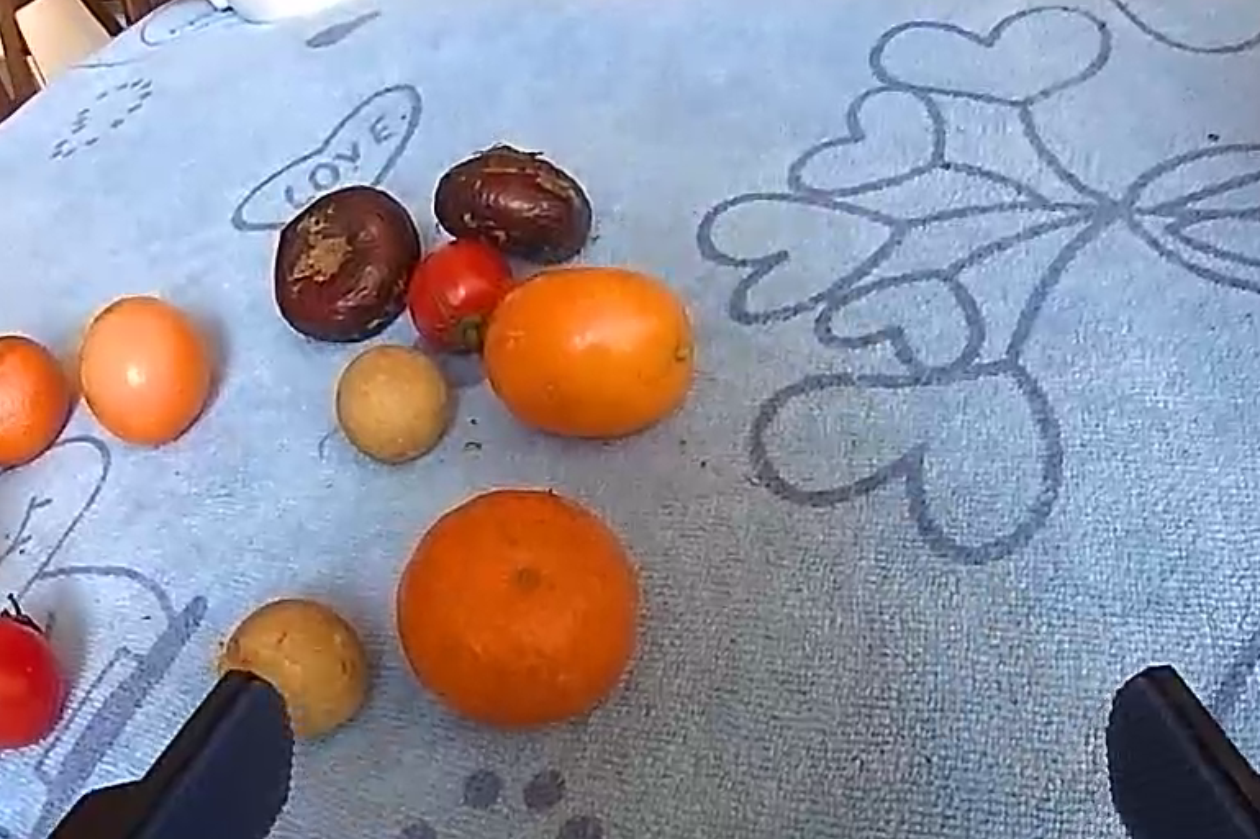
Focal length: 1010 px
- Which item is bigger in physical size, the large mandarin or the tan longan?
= large mandarin
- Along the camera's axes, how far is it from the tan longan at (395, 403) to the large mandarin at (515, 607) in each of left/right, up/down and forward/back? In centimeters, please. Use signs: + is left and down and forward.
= (-3.6, 3.0, -5.8)
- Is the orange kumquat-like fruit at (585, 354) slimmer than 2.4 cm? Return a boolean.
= false
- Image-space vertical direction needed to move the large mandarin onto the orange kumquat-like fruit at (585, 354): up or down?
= up
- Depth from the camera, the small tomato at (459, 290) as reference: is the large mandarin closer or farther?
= closer
